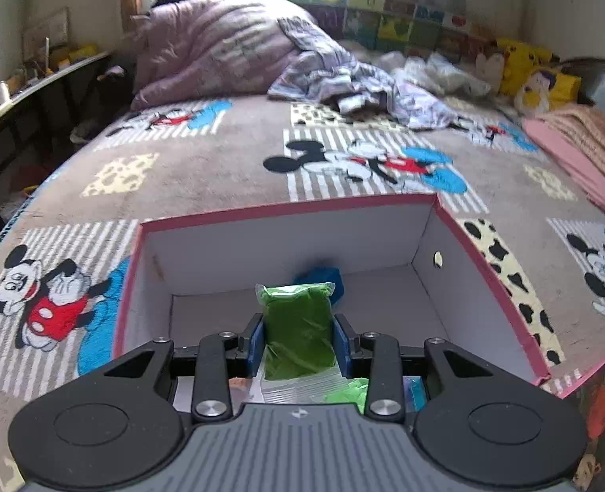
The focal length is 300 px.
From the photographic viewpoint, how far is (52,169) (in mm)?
1041

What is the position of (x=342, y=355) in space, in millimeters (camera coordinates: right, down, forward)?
(15, 41, 106)

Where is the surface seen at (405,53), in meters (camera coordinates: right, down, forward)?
(0.533, -0.998, 1.235)

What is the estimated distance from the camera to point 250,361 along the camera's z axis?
9.6 cm

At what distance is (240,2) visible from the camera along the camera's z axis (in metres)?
0.77

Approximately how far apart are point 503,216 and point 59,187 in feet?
2.84

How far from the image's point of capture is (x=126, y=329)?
16.8 centimetres

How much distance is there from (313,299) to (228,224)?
130 mm

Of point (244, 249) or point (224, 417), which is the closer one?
point (224, 417)

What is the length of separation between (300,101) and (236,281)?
0.65m

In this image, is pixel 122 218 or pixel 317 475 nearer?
pixel 317 475

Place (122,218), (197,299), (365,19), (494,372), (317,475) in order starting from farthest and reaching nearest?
1. (365,19)
2. (122,218)
3. (197,299)
4. (494,372)
5. (317,475)

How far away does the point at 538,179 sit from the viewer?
1.796 ft

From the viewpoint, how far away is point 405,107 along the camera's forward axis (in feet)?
2.42

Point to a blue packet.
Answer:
[325,279]

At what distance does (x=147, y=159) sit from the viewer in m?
0.52

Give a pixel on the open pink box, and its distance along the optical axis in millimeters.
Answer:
(471, 269), 223 millimeters

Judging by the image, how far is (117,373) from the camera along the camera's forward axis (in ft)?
0.23

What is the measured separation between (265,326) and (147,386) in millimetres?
75
